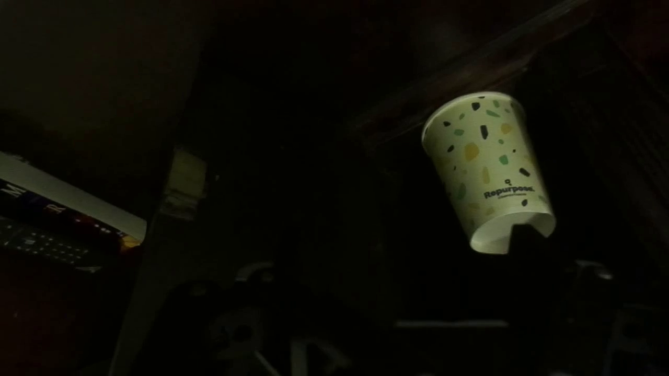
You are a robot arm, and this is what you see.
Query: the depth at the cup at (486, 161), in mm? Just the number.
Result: 285
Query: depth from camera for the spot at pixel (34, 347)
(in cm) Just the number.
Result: 42.9
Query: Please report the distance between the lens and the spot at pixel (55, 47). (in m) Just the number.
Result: 0.271
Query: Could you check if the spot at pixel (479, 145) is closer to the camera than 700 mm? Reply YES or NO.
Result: YES.
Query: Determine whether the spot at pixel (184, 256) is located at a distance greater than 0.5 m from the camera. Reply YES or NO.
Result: NO.
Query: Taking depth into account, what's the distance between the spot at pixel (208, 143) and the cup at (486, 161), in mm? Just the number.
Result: 197
